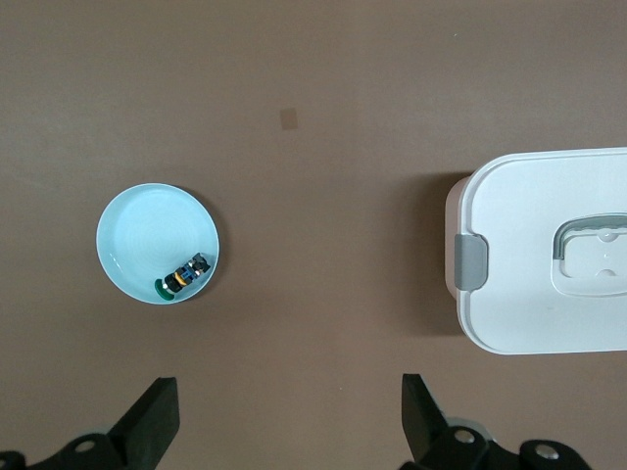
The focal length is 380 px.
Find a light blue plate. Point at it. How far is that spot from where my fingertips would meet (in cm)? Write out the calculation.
Where the fingertips would meet: pixel (292, 382), depth ~ 16.4 cm
Light blue plate: pixel (155, 225), depth ~ 58.0 cm
Forward = object depth - fingertip depth = 58.0 - 16.4 = 41.6 cm
Right of the fingertips ~ -23.7 cm
Down from the fingertips ~ -8.3 cm
Total distance = sqrt(forward**2 + right**2 + down**2) = sqrt(41.6**2 + (-23.7)**2 + (-8.3)**2) = 48.6 cm
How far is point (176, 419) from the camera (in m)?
0.148
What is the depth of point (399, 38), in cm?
53.8
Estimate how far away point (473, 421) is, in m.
0.628
